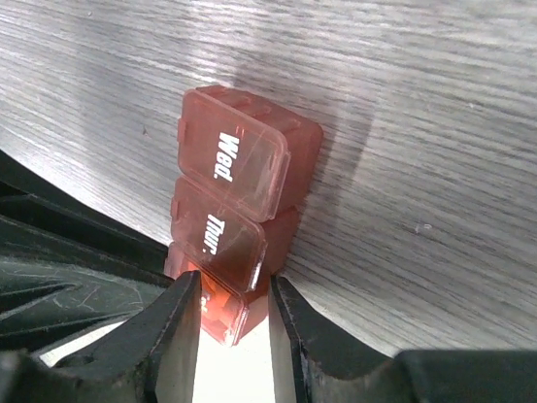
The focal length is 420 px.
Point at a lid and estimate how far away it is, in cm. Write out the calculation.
Position in the image: (234, 155)
Edge pixels: (220, 192), (246, 92)
Size in the image = sqrt((246 - 220)^2 + (192 - 92)^2) = 103 px
Actual size: about 3.1 cm
Distance from the camera = focal length * actual size / size in the image = 420 * 3.1 / 103 = 12.6 cm
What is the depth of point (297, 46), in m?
0.119
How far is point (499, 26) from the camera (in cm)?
8.7
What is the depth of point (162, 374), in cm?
7.6
